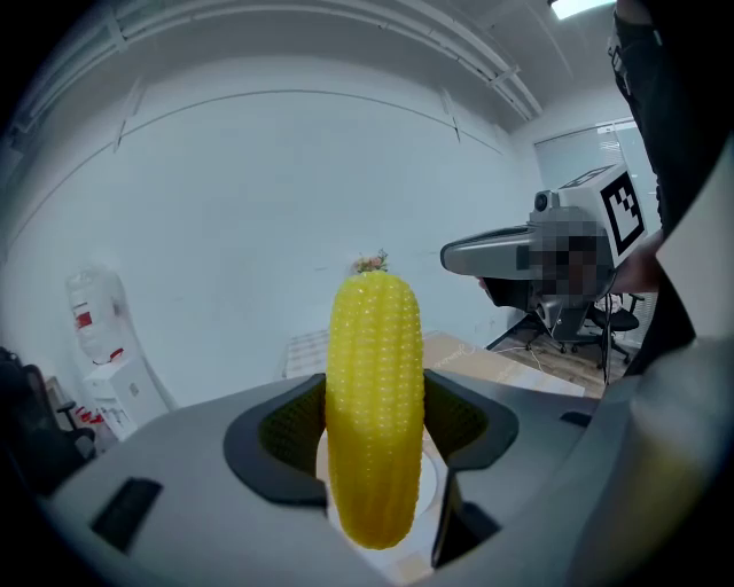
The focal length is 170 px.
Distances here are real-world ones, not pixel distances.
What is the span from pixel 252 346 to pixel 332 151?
3.606ft

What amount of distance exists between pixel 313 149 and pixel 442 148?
3.333ft

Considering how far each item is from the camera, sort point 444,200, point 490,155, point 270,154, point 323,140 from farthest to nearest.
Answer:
point 490,155, point 444,200, point 323,140, point 270,154

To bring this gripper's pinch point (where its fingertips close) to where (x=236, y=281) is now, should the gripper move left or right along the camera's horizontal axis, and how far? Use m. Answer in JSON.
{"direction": "left", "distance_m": 0.611}

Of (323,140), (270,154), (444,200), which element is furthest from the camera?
(444,200)

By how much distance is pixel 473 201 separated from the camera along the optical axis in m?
1.236

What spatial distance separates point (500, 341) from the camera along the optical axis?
1.532 meters

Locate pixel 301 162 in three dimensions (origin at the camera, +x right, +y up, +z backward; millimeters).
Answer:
(-343, 665, -733)

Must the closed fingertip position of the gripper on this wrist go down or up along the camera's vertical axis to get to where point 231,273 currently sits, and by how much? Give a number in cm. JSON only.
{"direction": "up", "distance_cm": 13.8}

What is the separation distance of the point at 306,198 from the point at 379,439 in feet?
3.068

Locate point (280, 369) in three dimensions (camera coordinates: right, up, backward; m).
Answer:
(-0.451, -0.402, -0.794)

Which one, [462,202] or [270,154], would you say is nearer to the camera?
[270,154]

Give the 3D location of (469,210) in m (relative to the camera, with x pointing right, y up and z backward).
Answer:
(0.828, 0.667, -1.223)

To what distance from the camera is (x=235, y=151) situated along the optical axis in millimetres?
592

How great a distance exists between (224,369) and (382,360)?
1018 millimetres

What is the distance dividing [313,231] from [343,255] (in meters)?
0.191

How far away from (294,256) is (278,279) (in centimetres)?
13.3

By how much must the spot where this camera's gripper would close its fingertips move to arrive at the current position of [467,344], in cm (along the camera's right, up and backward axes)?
(32.9, -12.6, -42.0)

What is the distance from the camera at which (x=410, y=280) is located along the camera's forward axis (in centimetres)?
104.0

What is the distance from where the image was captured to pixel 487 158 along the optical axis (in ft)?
4.329

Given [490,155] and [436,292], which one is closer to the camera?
[436,292]

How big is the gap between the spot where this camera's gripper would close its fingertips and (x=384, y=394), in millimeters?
48

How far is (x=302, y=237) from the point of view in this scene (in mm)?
787

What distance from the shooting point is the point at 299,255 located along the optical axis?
2.595 ft

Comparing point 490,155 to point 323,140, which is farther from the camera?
point 490,155

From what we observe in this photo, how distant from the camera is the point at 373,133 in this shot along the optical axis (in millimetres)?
860

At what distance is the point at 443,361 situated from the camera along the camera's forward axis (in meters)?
0.479
